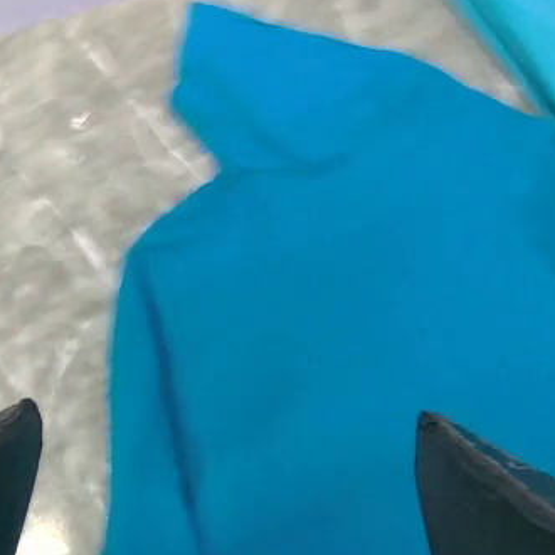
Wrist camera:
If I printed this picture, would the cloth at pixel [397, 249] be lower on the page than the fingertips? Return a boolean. False
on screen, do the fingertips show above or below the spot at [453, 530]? Above
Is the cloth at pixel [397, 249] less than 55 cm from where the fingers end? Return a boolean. True
